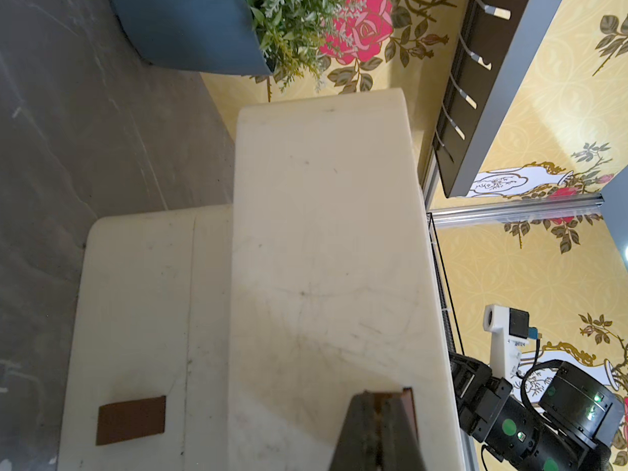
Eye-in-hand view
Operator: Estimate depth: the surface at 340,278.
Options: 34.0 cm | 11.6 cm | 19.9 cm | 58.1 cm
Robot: 11.6 cm
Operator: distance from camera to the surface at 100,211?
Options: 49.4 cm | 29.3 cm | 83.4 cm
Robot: 29.3 cm
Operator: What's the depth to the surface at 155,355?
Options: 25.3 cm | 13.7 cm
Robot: 25.3 cm
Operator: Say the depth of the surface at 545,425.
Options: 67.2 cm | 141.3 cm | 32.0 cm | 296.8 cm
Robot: 32.0 cm
